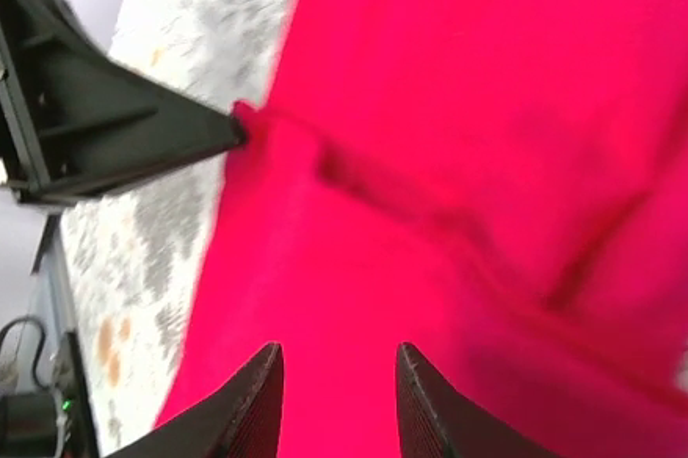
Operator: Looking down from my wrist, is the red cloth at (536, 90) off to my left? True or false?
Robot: false
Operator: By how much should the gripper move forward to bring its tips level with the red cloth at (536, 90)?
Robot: approximately 3.0in
